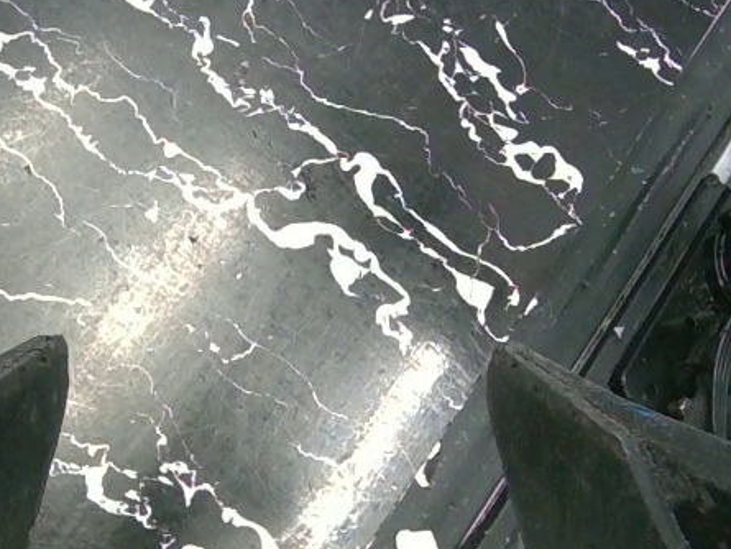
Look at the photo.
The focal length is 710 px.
Q1. Is it the case that pixel 730,64 is closer to the camera than pixel 181,94?
1. No
2. Yes
A1. 1

Q2. Is it more than 8.4 inches from the camera to pixel 491,311?
1. Yes
2. No
A2. 1

Q3. Measure pixel 531,216 to pixel 730,64, straight line.
1. 6.9 inches
2. 10.6 inches
3. 25.1 inches
4. 16.4 inches
A3. 1

Q4. Could you estimate how much farther pixel 547,252 is from the camera than pixel 631,515?
1. 15.8 inches
2. 10.3 inches
A4. 2

Q5. Between pixel 491,311 and pixel 631,515, how far is it?
1. 19.1 inches
2. 9.8 inches
A5. 2

Q6. What depth does the camera see pixel 531,216 at?
1. 14.1 inches
2. 7.0 inches
A6. 1

Q7. Find the distance between pixel 429,115 and the camera.
1. 24.0 inches
2. 14.1 inches
A7. 2

Q8. How far are pixel 181,94 and pixel 547,252 from each other?
1. 13.3 inches
2. 23.6 inches
3. 7.5 inches
A8. 3

